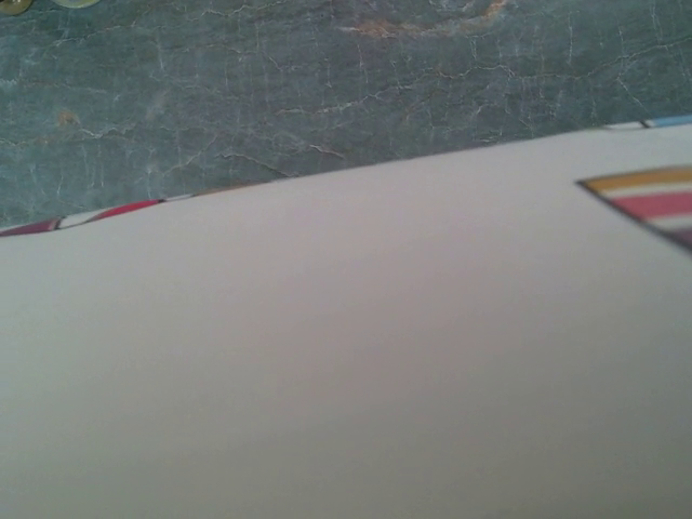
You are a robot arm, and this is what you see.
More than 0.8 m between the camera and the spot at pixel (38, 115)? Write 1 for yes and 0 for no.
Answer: 0
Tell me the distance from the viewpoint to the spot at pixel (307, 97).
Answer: Looks like 0.285 m.
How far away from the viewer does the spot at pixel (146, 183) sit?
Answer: Its depth is about 0.311 m.
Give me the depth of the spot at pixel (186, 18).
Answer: It's 0.295 m away.
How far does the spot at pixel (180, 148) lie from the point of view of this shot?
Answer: Around 0.304 m.
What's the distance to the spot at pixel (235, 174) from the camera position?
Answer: Looks like 0.299 m.
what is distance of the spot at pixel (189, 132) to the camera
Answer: About 0.302 m from the camera.
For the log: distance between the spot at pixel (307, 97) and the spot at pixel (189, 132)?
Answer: Close to 0.090 m.
